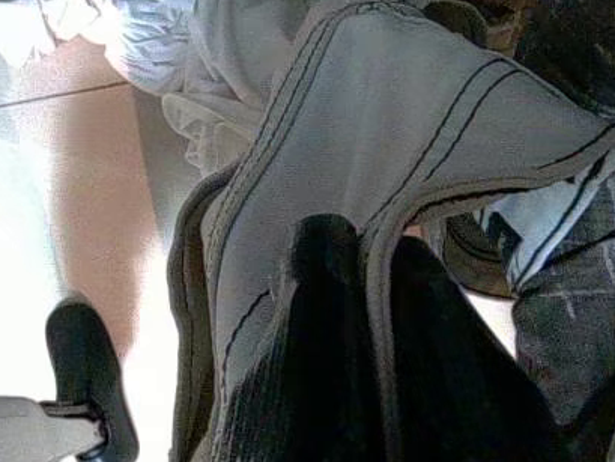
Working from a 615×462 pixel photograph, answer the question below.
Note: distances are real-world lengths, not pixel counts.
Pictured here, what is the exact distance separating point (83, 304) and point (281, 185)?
23.08 inches

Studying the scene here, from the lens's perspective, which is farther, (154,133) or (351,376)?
(154,133)

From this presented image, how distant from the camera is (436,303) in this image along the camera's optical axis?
0.072 meters

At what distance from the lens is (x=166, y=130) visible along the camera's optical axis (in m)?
0.635

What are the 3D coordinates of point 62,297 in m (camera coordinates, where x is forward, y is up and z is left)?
(0.669, -0.072, 0.269)

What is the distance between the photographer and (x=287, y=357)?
0.216 feet

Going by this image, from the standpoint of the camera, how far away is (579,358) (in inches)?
9.00

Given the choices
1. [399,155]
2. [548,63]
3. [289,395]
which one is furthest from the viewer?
[548,63]

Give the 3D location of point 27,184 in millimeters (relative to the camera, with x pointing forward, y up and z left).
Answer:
(667, 52, 308)

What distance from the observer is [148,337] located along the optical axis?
2.163 ft

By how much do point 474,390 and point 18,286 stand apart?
0.699m

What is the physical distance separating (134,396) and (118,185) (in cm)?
22.9

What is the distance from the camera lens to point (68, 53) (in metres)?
0.645

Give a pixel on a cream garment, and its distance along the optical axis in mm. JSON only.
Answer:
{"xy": [429, 89], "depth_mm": 124}

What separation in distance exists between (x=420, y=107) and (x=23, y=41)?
541mm

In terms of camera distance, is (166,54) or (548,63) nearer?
(548,63)

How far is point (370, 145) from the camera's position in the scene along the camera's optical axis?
12.7cm

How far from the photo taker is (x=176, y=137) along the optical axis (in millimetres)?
634
